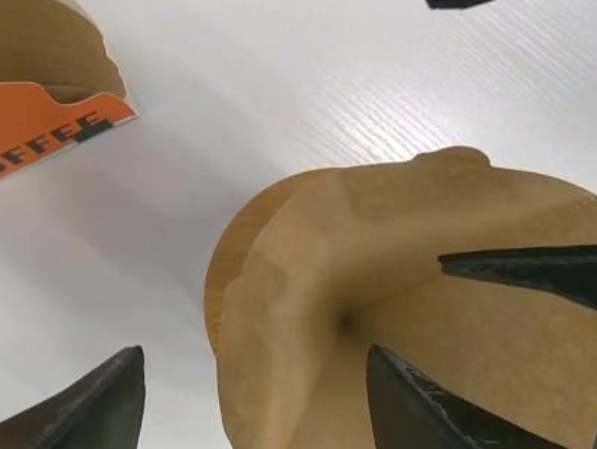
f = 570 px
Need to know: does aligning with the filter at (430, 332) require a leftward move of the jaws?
no
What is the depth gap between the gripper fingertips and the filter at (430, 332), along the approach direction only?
3.1 centimeters
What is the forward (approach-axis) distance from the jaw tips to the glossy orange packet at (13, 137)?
17.1 centimeters
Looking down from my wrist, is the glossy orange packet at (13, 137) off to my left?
yes
